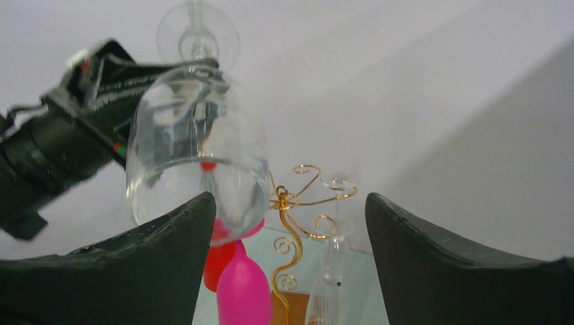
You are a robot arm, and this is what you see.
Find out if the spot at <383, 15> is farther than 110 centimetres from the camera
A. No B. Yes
A
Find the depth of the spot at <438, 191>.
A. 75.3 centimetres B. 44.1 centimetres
A
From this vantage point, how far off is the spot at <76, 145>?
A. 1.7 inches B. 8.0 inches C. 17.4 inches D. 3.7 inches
B
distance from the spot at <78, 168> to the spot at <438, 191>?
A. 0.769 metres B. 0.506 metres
A
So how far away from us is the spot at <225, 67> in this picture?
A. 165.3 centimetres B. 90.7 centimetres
B
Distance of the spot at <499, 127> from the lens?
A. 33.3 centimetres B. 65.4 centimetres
B
